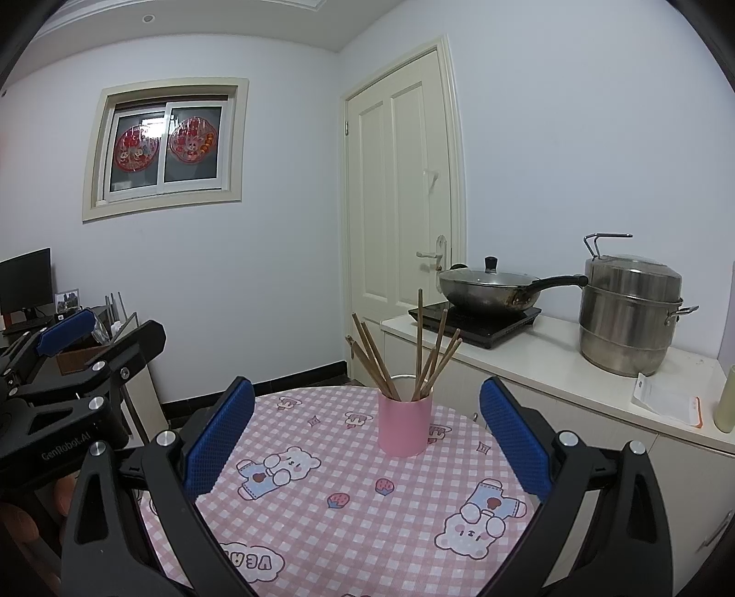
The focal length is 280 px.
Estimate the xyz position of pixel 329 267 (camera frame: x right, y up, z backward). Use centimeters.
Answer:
(-25.1, 21.6, -190.8)

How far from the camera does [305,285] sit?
1.835 meters

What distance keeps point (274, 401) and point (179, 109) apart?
1.842 meters

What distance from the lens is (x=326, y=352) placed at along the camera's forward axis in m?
2.002

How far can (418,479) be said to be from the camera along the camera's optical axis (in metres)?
0.340

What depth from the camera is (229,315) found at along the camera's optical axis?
157.6 centimetres

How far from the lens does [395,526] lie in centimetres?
25.9

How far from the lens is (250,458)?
0.374 meters

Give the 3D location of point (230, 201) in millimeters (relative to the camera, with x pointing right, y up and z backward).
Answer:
(-801, 578, -1470)

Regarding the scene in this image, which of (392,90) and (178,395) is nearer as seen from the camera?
(392,90)

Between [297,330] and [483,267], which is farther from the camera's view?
[297,330]

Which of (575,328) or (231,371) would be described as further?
(231,371)

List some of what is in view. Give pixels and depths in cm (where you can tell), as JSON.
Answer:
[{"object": "induction hob", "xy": [477, 323], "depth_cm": 68.0}, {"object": "pink cup", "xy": [405, 425], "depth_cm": 37.3}, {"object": "round table", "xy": [349, 527], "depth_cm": 25.9}, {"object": "steel steamer pot", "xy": [630, 317]}, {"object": "white counter", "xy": [541, 363], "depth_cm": 52.3}, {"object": "lidded wok", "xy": [489, 289], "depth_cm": 65.7}]

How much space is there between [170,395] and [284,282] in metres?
1.061

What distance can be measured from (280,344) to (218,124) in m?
1.519

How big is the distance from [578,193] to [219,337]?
189.4 cm

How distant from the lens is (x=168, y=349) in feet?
4.542

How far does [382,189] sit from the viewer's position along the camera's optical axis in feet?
4.915
